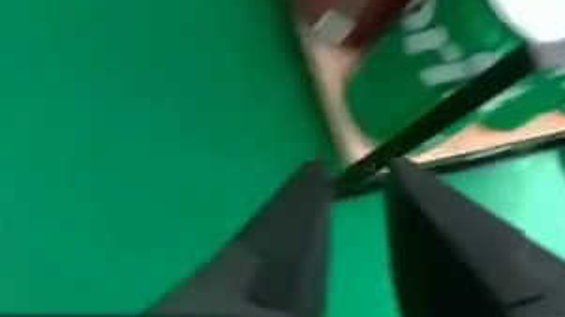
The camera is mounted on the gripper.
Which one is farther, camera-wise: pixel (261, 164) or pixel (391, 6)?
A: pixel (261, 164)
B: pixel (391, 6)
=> A: pixel (261, 164)
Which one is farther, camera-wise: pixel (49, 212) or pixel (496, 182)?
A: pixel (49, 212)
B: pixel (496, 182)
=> B: pixel (496, 182)
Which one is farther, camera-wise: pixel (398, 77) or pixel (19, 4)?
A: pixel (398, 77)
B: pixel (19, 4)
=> B: pixel (19, 4)
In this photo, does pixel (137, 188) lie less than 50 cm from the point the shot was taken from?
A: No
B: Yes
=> B: Yes
